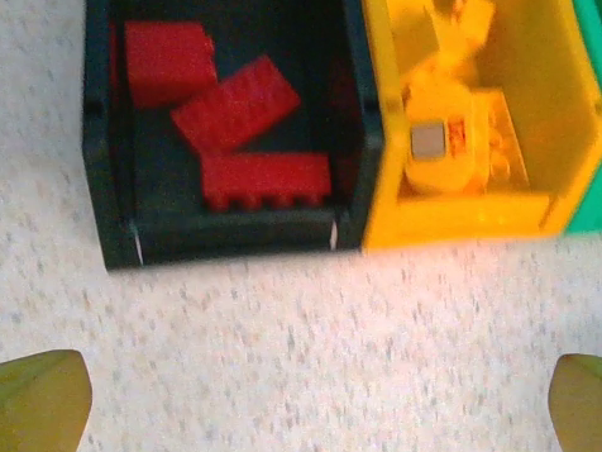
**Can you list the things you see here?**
I see a black bin with red bricks, a yellow bin with yellow pieces, part of a green object, a speckled surface and two gripper tips.

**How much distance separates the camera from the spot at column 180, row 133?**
About 26.3 cm.

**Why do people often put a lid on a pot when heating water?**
A lid keeps heat and steam in, so the water boils faster.

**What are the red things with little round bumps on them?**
They look like toy building bricks.

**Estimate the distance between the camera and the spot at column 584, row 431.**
That's 8.3 cm.

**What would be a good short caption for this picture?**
Toy bricks sorted by color in bins

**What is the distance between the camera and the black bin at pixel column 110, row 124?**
Estimated at 19.2 cm.

